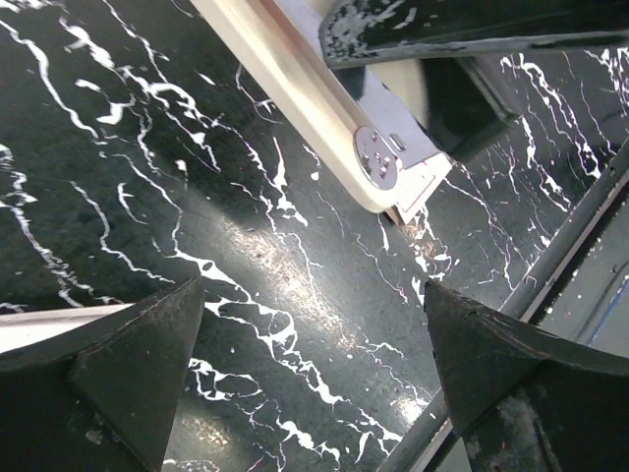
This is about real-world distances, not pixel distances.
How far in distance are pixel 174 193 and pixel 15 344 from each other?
11.3 cm

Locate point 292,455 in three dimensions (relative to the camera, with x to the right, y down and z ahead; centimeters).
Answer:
(-1.6, 14.9, 26.3)

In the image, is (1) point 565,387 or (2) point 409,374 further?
(2) point 409,374

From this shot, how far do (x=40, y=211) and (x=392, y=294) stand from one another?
9.32 inches

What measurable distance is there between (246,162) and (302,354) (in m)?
0.137

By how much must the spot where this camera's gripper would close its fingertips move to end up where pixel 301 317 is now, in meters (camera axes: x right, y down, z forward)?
(-0.008, 0.035, 0.119)

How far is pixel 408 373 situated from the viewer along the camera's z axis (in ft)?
0.983

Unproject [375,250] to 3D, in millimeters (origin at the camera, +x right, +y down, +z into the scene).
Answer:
(46, 8, 292)

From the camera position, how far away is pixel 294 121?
13.9 cm

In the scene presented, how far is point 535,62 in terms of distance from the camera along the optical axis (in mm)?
363

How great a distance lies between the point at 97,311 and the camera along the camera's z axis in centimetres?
20.7

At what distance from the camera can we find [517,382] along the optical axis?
3.21 inches

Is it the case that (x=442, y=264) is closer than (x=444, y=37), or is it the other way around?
(x=444, y=37)

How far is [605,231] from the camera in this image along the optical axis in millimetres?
393

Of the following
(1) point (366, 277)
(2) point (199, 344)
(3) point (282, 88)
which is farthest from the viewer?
(1) point (366, 277)

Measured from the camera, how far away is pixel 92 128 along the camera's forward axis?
0.224 meters

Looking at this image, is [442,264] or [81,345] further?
[442,264]

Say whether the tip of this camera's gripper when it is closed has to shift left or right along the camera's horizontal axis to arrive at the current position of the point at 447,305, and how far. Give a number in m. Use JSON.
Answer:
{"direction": "right", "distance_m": 0.045}

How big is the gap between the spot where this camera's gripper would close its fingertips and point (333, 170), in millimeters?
47

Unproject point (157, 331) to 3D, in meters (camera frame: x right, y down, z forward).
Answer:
(-0.045, 0.026, 0.109)

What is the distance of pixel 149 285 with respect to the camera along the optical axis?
23.2 centimetres

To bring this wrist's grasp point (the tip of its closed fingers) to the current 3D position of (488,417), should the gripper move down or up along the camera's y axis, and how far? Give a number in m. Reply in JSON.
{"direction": "down", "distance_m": 0.025}

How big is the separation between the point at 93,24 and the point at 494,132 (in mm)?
235

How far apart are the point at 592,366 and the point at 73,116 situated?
0.261 meters

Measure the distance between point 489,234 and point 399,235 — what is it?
0.309 feet

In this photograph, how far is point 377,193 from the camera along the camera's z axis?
15.3cm

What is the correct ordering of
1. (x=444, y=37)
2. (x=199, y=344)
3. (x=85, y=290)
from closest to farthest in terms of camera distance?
1. (x=444, y=37)
2. (x=85, y=290)
3. (x=199, y=344)
